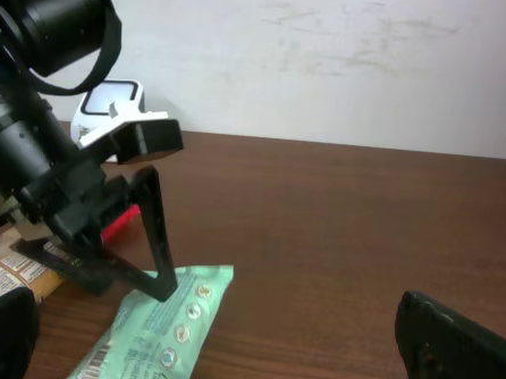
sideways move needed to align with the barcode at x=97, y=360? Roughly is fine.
8 centimetres to the left
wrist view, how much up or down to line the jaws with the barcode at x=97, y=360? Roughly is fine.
14 centimetres down
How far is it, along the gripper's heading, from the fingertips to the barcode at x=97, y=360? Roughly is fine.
about 10 centimetres
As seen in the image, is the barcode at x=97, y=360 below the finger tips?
yes
